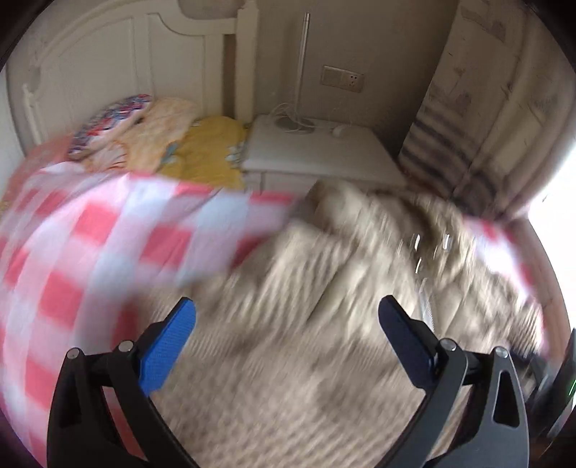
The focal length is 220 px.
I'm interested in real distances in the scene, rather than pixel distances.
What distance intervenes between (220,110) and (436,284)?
0.893 m

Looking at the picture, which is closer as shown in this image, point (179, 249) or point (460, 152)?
point (179, 249)

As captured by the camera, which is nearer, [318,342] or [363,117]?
[318,342]

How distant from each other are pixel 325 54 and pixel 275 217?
74.3 cm

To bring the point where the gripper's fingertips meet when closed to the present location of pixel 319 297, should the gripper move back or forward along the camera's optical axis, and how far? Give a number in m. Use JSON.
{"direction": "forward", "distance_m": 0.052}

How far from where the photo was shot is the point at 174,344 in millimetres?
83

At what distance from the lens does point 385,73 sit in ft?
2.079

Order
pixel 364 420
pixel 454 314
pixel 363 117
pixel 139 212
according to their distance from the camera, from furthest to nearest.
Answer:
pixel 363 117 → pixel 139 212 → pixel 454 314 → pixel 364 420

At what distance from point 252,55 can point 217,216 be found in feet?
2.294

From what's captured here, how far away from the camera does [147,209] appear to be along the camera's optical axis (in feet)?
0.801

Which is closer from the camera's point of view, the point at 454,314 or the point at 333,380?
the point at 333,380

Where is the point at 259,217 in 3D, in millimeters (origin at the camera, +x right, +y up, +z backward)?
(-32, 24, -261)

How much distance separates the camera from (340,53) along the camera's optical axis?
23.27 inches

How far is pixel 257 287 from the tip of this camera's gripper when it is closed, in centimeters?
5.2

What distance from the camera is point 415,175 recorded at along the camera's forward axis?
657 mm

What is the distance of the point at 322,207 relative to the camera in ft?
0.751

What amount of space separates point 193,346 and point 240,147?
2.083 ft

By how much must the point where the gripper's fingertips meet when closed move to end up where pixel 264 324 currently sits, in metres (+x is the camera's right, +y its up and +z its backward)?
(-0.018, -0.033, -0.036)

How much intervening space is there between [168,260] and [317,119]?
81.6cm

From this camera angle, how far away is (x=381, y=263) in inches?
8.20

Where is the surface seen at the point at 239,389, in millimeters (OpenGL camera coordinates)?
(-36, -113, -137)

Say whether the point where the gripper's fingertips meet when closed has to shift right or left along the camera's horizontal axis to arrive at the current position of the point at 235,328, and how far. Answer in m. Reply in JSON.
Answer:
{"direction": "left", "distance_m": 0.040}

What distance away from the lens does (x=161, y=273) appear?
0.662ft

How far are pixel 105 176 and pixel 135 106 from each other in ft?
1.746

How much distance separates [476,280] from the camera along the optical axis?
209 millimetres

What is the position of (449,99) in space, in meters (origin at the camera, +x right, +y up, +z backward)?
(0.508, 0.435, -0.456)

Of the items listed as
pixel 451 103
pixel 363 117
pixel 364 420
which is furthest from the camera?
pixel 363 117
